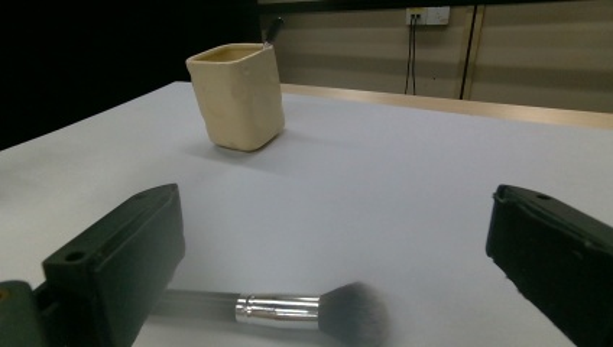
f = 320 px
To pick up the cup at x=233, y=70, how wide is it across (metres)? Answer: About 0.096 m.
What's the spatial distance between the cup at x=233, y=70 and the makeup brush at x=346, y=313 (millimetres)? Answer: About 252 mm.
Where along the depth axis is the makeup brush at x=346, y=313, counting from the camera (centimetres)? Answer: About 16.9 cm.
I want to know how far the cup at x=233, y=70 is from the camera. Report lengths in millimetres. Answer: About 317 mm.
